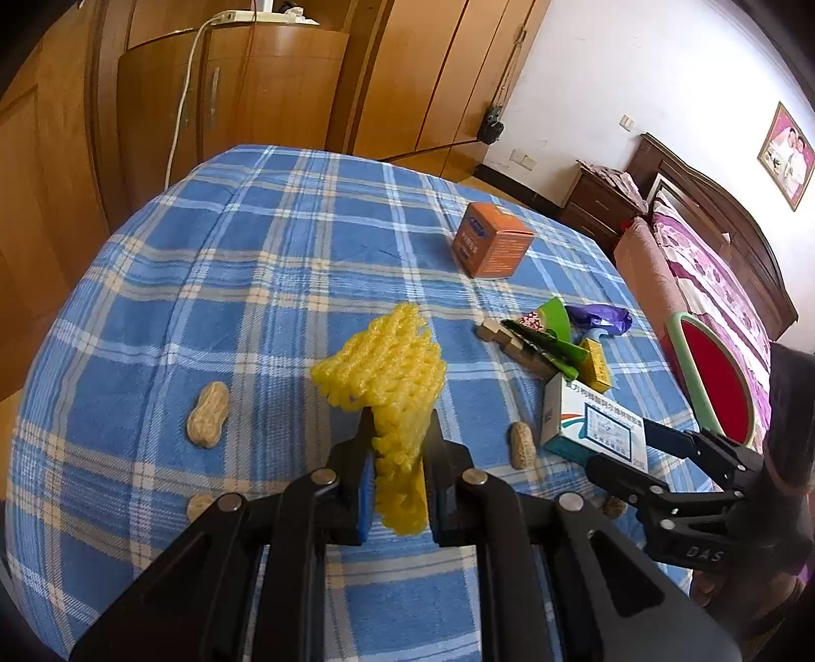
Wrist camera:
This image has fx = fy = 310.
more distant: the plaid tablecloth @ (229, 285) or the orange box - the orange box
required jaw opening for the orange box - 6.0 cm
